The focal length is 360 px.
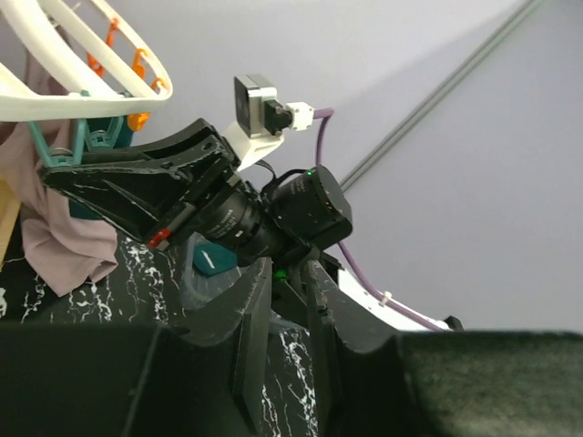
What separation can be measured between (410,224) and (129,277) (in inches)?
29.85

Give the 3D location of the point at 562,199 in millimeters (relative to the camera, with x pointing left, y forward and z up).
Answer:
(-610, 794, 50)

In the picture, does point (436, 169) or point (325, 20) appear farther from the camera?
point (436, 169)

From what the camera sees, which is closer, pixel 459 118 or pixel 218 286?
pixel 218 286

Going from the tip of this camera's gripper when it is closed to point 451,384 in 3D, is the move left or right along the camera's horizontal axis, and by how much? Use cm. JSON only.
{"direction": "right", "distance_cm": 1.6}

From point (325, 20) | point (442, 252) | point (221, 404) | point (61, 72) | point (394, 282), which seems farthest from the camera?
point (394, 282)

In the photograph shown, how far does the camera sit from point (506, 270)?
0.843m

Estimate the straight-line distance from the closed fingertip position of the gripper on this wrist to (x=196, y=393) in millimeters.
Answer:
95

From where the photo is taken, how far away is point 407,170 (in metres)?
1.086

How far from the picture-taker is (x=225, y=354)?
6.2 cm

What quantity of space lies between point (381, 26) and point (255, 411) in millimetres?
905

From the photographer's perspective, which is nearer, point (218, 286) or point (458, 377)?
point (458, 377)

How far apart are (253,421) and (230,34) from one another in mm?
766

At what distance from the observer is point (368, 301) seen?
0.391m

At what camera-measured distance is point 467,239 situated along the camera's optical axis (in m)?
0.919

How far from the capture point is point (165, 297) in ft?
2.292

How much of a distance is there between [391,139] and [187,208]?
0.969 metres

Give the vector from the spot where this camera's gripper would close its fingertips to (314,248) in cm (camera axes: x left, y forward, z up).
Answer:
(-2.4, 21.4, -0.8)

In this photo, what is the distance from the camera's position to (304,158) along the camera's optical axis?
1.086 meters

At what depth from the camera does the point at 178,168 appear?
0.259 m

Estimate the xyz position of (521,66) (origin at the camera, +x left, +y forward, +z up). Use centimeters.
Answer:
(-59.9, 92.0, 40.8)

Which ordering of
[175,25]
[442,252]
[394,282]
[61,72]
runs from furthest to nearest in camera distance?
[394,282] > [442,252] > [175,25] > [61,72]

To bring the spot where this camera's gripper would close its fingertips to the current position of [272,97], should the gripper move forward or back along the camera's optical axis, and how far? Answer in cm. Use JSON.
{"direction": "forward", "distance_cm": 13.3}

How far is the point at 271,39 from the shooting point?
755 millimetres

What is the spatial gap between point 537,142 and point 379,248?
1.619 feet

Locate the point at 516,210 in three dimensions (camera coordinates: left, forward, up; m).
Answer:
(-0.542, 0.854, 0.027)

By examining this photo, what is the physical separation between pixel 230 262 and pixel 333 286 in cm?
78.6
